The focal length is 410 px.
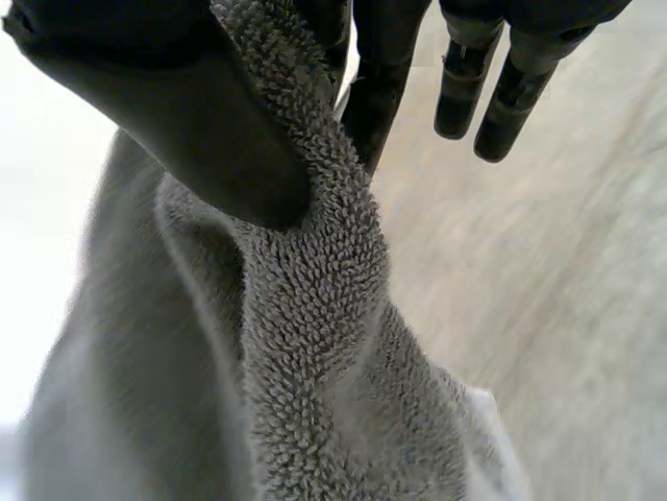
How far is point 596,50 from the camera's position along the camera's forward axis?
0.650 metres

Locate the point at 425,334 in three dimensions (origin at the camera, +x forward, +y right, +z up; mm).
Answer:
(651, 152, -138)

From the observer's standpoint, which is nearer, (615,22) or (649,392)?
(649,392)

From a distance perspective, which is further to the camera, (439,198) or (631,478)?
(439,198)

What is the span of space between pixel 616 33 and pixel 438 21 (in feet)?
1.135

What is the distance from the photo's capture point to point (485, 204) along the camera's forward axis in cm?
66.7

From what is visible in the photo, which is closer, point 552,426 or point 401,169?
point 552,426

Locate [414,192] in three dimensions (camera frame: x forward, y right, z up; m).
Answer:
(0.753, 0.154, 0.100)

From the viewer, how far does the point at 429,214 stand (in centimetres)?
71.8

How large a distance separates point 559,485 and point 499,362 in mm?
156

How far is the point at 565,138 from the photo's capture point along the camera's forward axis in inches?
24.77

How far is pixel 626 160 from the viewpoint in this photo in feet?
1.865

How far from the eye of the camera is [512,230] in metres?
0.628

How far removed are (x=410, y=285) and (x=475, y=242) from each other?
0.127 m

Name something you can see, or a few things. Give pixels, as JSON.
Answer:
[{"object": "towel", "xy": [313, 313]}]

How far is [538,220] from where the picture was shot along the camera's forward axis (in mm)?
610

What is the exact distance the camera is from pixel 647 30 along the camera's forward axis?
0.616 meters

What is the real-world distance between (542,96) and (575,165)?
14.7 centimetres
